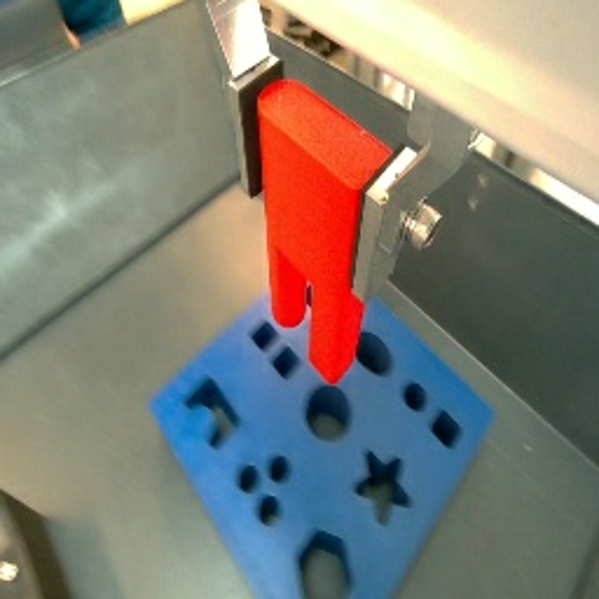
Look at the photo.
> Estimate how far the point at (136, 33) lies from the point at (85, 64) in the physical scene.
roughly 7.6 cm
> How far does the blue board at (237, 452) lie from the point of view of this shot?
roughly 32.3 cm
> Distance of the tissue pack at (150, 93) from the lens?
I can't answer that: there isn't a tissue pack in the photo.
